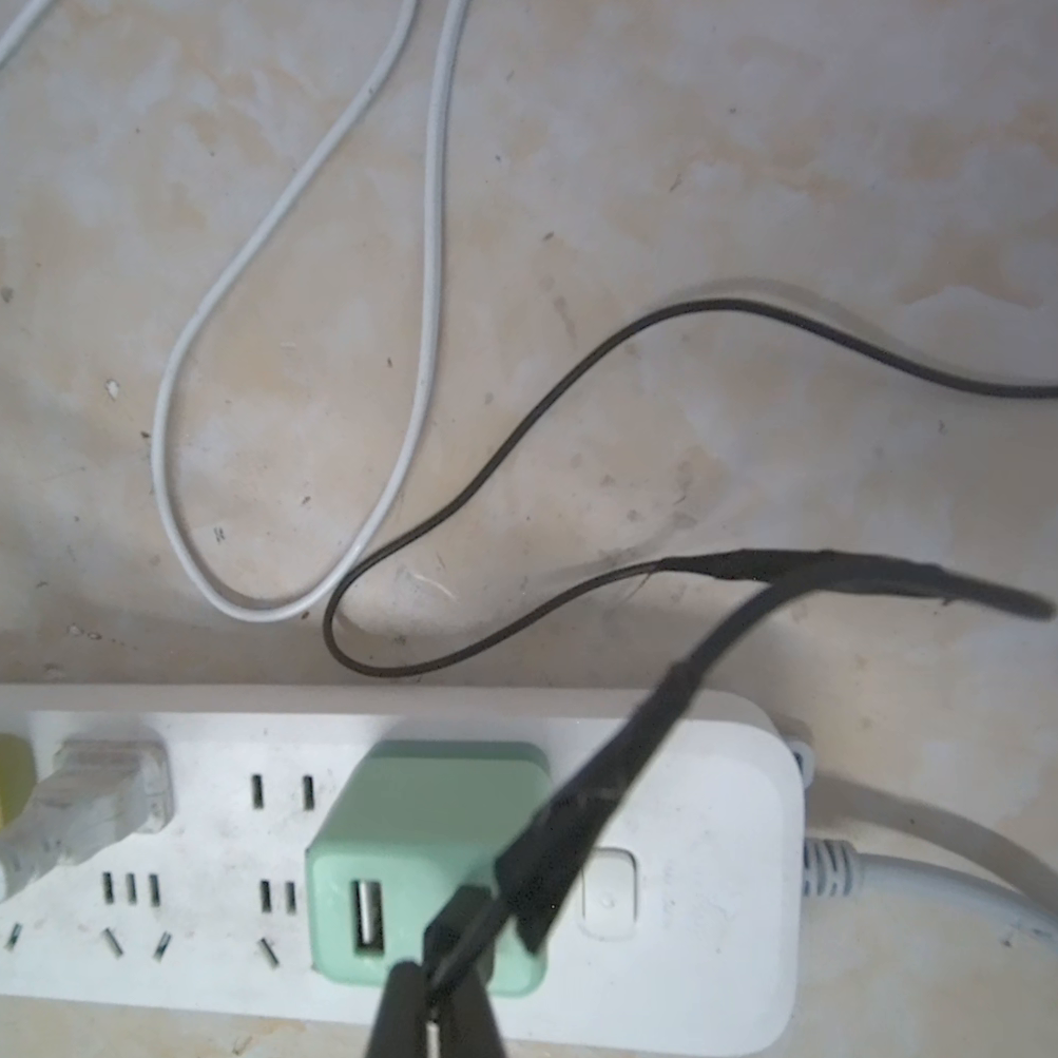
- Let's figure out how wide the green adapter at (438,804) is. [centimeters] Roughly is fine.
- 3 cm.
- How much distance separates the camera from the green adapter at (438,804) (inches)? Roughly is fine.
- 5 in.
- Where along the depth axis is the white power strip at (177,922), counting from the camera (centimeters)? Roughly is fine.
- 17 cm.
